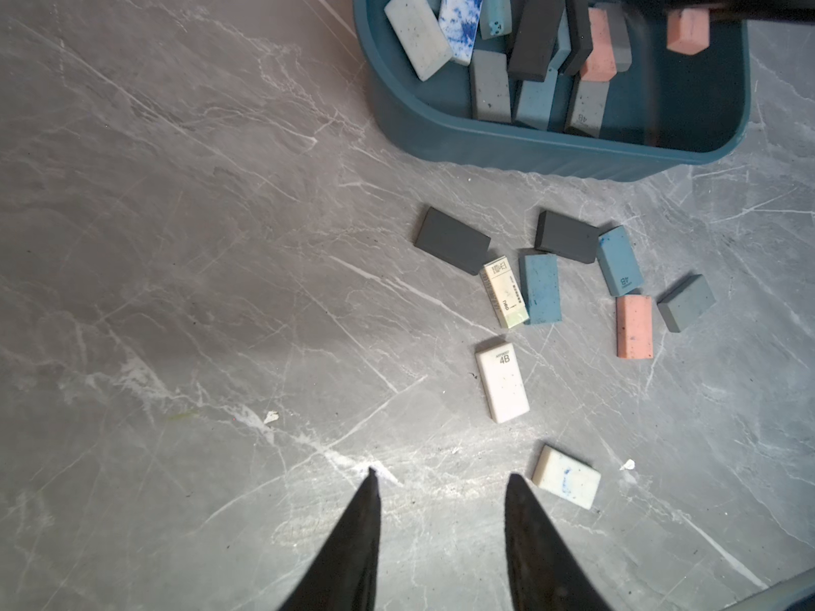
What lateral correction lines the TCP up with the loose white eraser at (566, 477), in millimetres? 81 millimetres right.
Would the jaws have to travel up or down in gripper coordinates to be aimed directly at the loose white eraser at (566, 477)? Down.
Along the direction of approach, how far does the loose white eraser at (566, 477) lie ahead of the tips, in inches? 3.6 inches.
